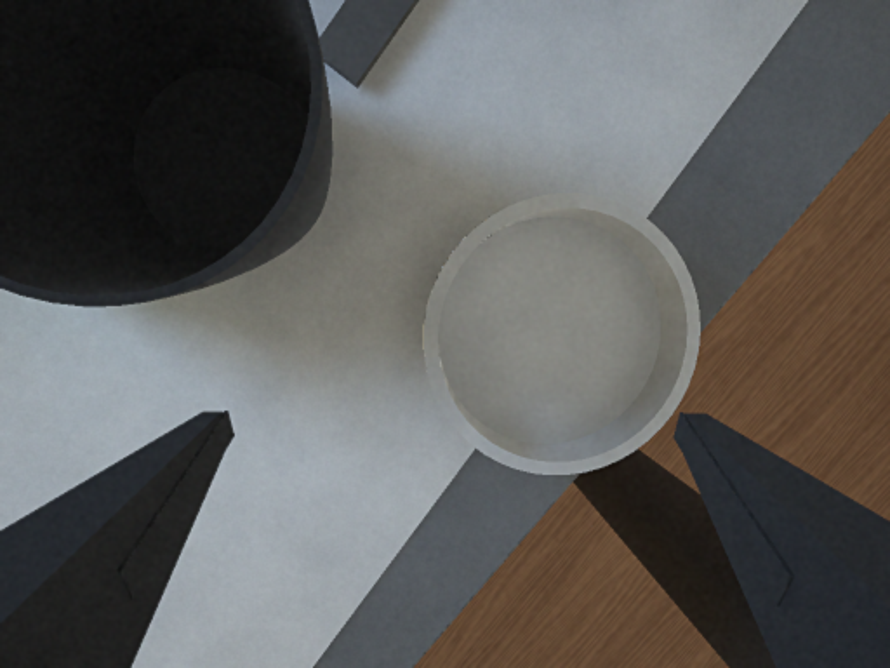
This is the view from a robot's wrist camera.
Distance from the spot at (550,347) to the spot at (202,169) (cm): 12.5 centimeters
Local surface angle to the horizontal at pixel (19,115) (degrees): 83°
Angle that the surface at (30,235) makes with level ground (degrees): 85°
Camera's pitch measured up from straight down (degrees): 9°
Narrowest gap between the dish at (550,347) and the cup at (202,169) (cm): 3.9 centimeters
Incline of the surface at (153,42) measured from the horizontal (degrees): 82°
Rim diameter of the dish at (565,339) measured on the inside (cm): 8.2 centimeters
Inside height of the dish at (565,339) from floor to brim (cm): 1.4 centimeters
